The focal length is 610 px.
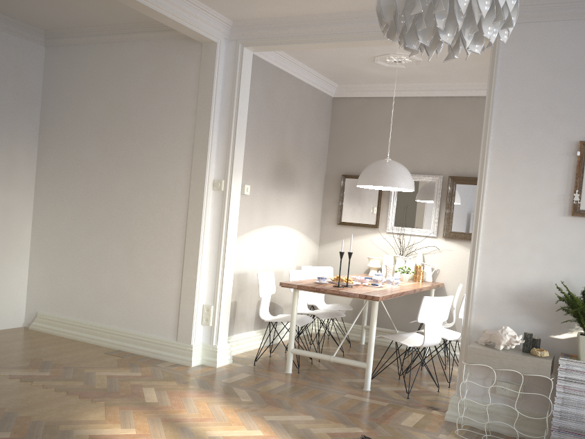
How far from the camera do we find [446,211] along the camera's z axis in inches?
248

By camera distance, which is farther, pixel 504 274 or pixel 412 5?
pixel 504 274

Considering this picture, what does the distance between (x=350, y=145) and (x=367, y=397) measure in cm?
317

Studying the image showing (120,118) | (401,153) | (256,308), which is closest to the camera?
(120,118)

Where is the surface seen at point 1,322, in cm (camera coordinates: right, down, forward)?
(-269, 95, 567)

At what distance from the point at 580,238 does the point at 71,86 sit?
448 centimetres

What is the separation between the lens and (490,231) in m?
4.07

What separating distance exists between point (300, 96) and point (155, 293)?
8.20ft

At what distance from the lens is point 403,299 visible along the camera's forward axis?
650 cm

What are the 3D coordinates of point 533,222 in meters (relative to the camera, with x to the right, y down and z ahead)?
(1.55, 0.02, 3.94)

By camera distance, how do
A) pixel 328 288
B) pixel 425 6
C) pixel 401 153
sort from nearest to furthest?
pixel 425 6, pixel 328 288, pixel 401 153

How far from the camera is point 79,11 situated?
509cm

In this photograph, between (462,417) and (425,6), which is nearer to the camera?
(425,6)

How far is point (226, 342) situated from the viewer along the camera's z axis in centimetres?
515

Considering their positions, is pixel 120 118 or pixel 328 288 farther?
pixel 120 118

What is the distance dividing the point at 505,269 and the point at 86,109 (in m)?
3.87

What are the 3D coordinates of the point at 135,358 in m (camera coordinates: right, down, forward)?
(-1.30, 1.15, 5.06)

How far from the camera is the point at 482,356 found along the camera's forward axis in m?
3.75

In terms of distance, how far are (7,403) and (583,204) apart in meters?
3.74

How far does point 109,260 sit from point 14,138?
1454 mm

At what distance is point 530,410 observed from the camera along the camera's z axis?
390cm

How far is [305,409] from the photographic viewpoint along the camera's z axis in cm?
408

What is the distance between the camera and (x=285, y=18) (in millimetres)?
4744
